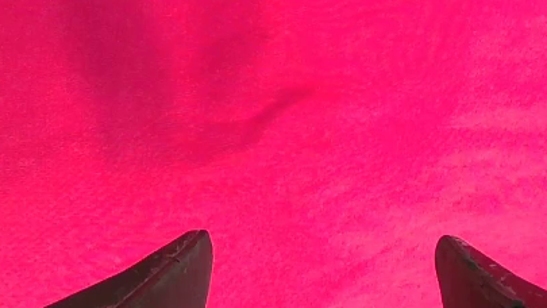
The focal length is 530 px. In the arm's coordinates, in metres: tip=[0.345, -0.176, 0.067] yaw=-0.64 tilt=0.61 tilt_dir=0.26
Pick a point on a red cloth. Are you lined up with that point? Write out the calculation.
Red cloth: at (329, 54)
Where the gripper would land if it went straight down: (268, 181)
Offset right in the image ≈ 0.023 m
Offset up in the image ≈ 0.045 m
Image right, in the arm's axes = (cos(yaw), sin(yaw)) = (cos(-0.64), sin(-0.64)) = (0.802, -0.597)
Image up, in the arm's axes = (-sin(yaw), cos(yaw)) = (0.597, 0.802)
Move = offset right × image right + offset up × image up = 0.023 × (0.802, -0.597) + 0.045 × (0.597, 0.802) = (0.045, 0.022) m
New position = tip + move = (0.345, -0.176) + (0.045, 0.022) = (0.390, -0.154) m
Length of the move = √(0.045² + 0.022²) = 0.050 m
Lined up (within 0.02 m)? 0.050 ≥ 0.02, so no
